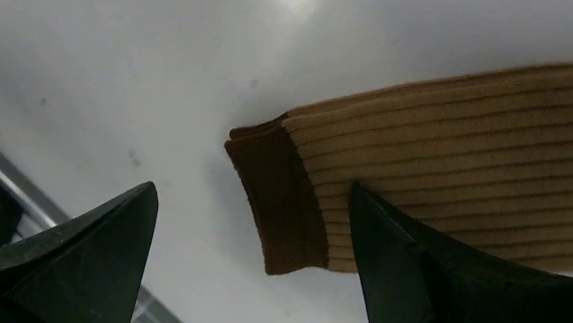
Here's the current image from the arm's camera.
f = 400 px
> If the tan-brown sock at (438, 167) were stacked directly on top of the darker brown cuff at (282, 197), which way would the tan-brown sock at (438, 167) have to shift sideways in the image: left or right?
left
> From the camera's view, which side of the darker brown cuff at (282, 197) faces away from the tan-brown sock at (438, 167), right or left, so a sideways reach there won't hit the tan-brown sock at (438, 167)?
left
